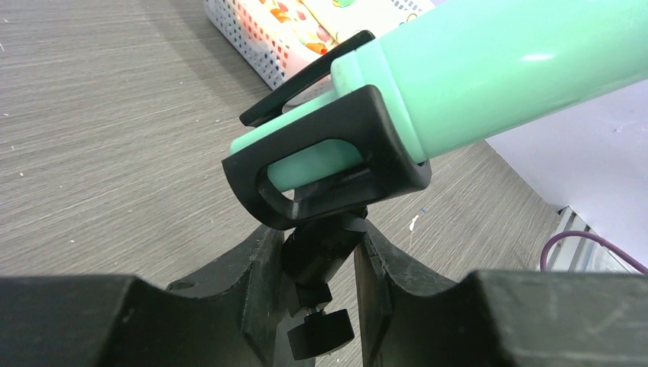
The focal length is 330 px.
Tell me the distance between the camera and point <374, 215>. Measure in centimetres. Use a full sentence.
=> The distance between the lens and point <374, 215> is 37.8 centimeters.
How far does the camera sit from point <416, 152>, in centimetres? Use a full sentence.
=> The distance from the camera to point <416, 152> comes out to 7.6 centimeters.
Which is closest to the camera between point <45, 125> and point <56, 50>? Use a full sentence.
=> For point <45, 125> versus point <56, 50>, closer to the camera is point <45, 125>.
How far away from the viewer does point <129, 98> sit, in centimetres? Use a full sentence.
=> The distance from the camera to point <129, 98> comes out to 33.1 centimeters.
